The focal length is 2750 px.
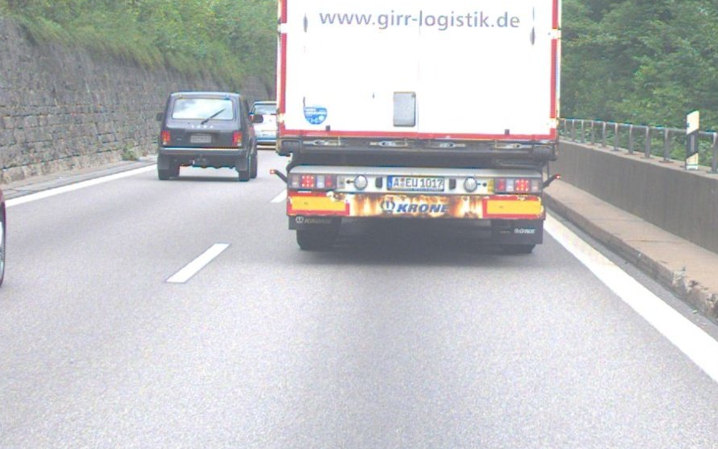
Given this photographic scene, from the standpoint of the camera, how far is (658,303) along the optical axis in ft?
69.1

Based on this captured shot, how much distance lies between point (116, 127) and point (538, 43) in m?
34.7

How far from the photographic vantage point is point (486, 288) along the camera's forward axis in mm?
22432

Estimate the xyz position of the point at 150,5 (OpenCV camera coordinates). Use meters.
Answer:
(-5.55, -5.80, 73.46)

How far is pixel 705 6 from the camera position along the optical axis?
75.3 metres

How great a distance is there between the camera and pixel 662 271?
24.9 metres

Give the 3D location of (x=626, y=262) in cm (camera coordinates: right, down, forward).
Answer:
(256, 36, 2629)

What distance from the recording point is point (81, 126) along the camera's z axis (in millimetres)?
52187

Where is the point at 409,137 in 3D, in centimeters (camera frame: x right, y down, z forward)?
(44, -75, 2407)

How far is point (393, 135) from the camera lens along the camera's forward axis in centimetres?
2402

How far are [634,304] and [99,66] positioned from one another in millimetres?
37721

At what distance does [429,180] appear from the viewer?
2442 cm

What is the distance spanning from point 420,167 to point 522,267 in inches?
109

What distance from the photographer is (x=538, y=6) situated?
24.0 meters

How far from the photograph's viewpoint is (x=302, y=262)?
83.6 ft
